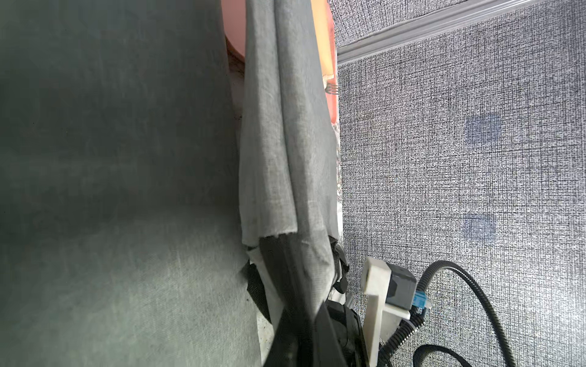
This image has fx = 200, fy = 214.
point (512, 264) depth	0.496 meters
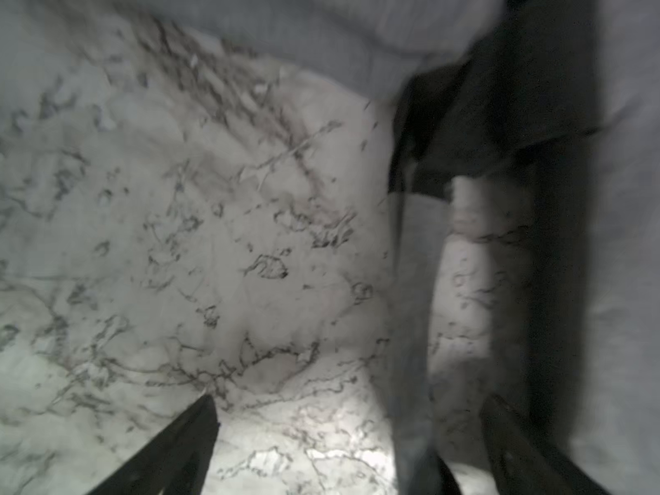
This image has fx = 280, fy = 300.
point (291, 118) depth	0.108 meters
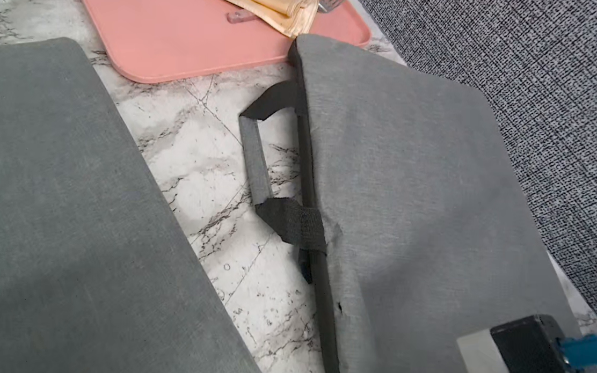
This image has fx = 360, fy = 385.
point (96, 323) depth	0.191 meters
